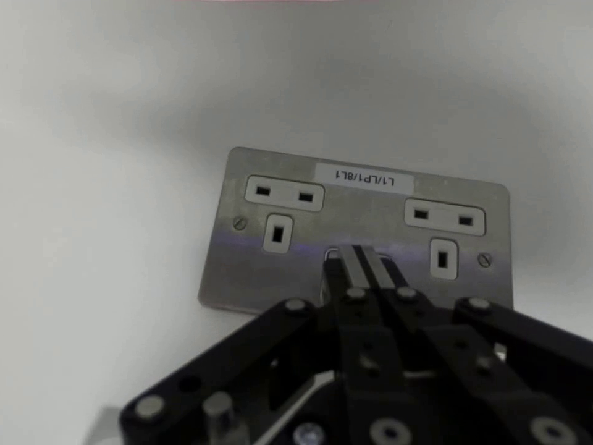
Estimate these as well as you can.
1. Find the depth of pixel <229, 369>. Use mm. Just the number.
94
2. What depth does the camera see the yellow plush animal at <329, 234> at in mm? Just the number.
no yellow plush animal in view
